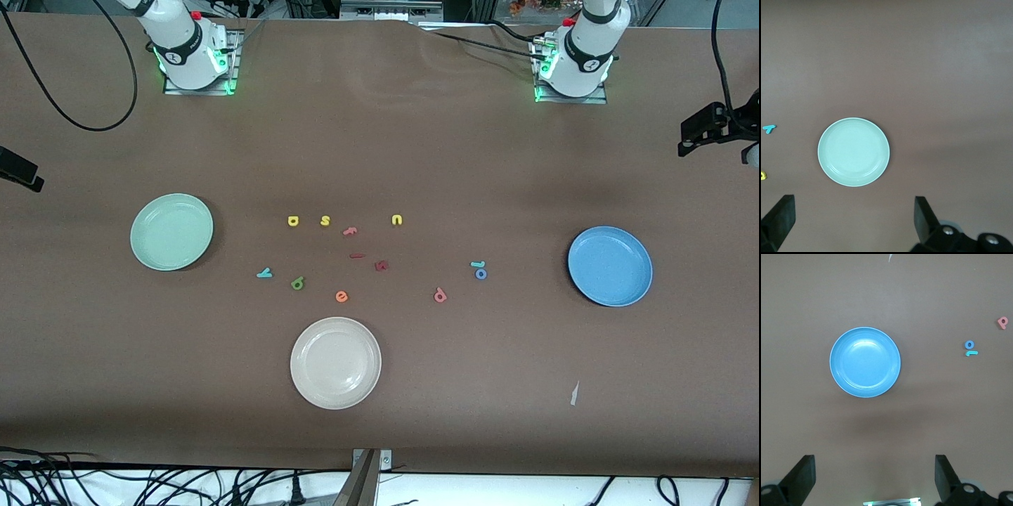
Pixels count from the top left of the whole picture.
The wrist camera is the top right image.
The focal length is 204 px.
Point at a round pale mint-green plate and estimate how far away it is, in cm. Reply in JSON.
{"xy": [854, 152], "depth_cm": 58.2}
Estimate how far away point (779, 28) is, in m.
0.531
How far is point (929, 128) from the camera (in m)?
0.576
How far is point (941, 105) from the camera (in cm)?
56.5
